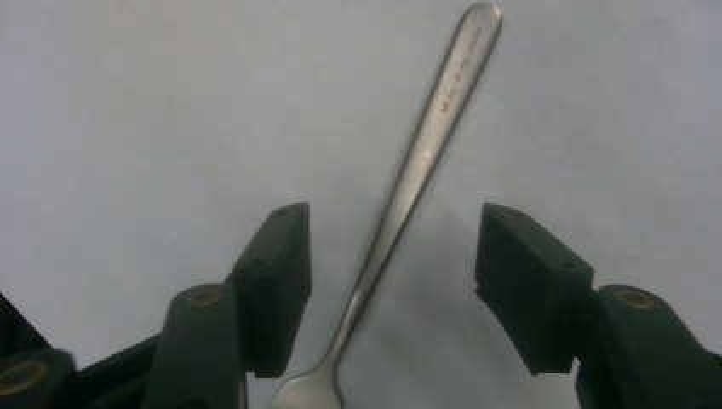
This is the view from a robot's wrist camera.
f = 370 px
Query: The fork located at (407, 183) — depth (metres)? Format: JSON
Result: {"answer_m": 0.122}
Query: Depth reading at the surface at (418, 307) (metres)? Format: JSON
Result: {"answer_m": 0.123}
Query: Kindly provide the distance between the surface at (50, 118) and the fork located at (407, 183). (Unit: metres) Format: JSON
Result: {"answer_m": 0.125}
Query: The surface at (446, 208) is less than 0.052 m from camera, true? Format: JSON
Result: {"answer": false}
Query: Let me know the depth of the surface at (50, 118). (Unit: metres) Format: JSON
Result: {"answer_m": 0.127}
Query: Report the point-to-point distance between the surface at (75, 326) and the surface at (499, 316). (Unit: metres) Format: JSON
Result: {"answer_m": 0.139}
Query: Which is closer to the camera if you compare the surface at (65, 40) and the surface at (499, 316)? Format: JSON
Result: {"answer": "surface at (499, 316)"}
